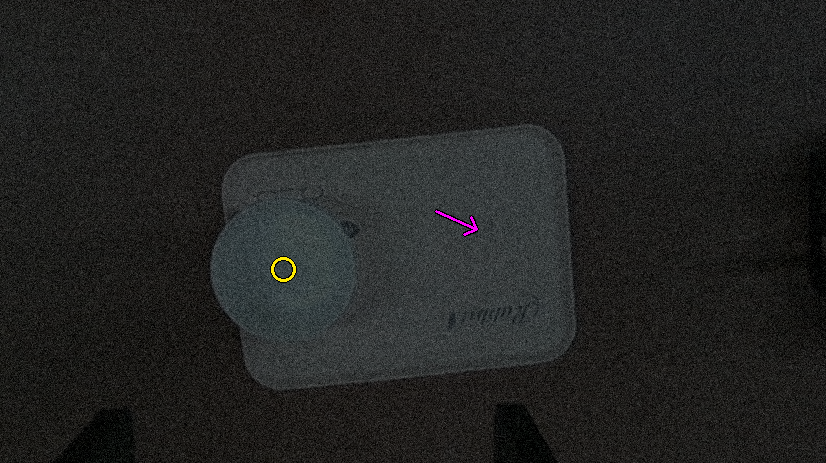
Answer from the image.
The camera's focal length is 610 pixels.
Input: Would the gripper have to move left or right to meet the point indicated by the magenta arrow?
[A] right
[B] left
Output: [A]
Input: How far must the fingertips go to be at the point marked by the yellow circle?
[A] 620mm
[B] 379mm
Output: [B]
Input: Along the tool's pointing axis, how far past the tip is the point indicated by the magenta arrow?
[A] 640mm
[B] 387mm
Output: [B]
